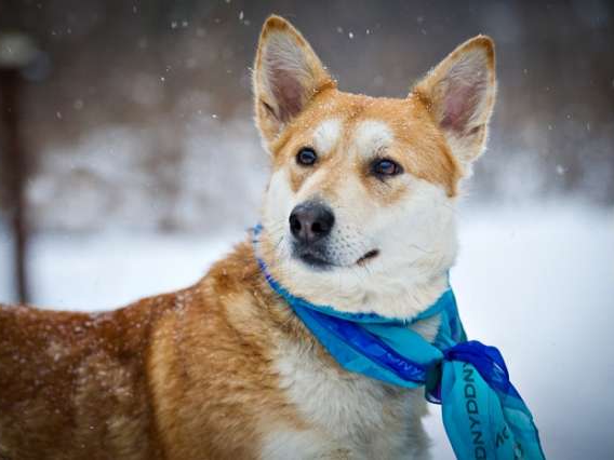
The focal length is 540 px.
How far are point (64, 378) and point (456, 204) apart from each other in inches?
74.7

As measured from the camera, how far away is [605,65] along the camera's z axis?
1179 cm

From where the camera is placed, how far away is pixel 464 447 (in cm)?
215

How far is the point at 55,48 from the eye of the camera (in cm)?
1091

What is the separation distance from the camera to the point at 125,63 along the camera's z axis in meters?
11.2

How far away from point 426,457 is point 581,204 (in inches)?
378

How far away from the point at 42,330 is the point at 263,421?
110 centimetres

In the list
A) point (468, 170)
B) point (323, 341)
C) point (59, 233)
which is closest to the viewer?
point (323, 341)

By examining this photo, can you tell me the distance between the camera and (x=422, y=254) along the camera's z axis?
230 centimetres

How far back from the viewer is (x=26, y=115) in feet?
33.7

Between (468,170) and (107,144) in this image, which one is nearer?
(468,170)

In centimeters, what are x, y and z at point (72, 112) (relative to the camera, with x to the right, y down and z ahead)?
(-464, -233, 1067)

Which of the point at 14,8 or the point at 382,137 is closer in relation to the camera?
the point at 382,137

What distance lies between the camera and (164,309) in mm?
2428

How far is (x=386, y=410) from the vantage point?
2.11m

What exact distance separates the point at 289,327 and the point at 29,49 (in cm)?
542

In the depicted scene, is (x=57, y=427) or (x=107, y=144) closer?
(x=57, y=427)

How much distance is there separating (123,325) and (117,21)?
10.7 meters

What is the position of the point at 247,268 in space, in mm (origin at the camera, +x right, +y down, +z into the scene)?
(-272, 174, 2429)

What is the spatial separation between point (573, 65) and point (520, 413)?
11.4m

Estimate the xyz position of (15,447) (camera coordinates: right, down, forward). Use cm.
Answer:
(-114, 85, 211)

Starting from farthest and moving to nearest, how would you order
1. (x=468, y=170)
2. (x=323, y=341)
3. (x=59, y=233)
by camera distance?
1. (x=59, y=233)
2. (x=468, y=170)
3. (x=323, y=341)

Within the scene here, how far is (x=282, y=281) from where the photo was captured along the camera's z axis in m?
2.26
